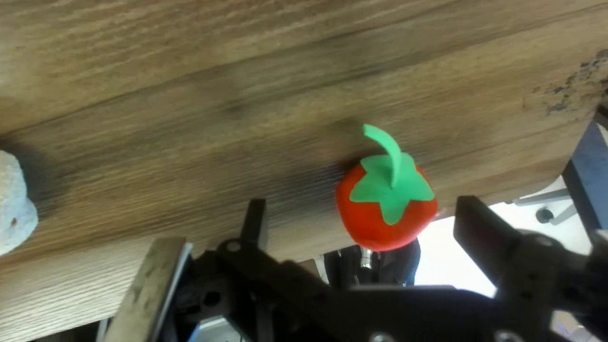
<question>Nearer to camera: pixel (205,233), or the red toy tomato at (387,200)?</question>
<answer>The red toy tomato at (387,200).</answer>
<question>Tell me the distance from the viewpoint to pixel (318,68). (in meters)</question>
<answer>Approx. 0.152 meters.</answer>
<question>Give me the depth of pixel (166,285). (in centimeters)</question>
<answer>Approx. 9.4 centimeters.</answer>
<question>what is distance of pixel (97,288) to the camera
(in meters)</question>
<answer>Approx. 0.226 meters.</answer>
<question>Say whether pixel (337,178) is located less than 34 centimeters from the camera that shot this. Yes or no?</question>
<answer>Yes.</answer>
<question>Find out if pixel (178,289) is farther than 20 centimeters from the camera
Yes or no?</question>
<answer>No.</answer>
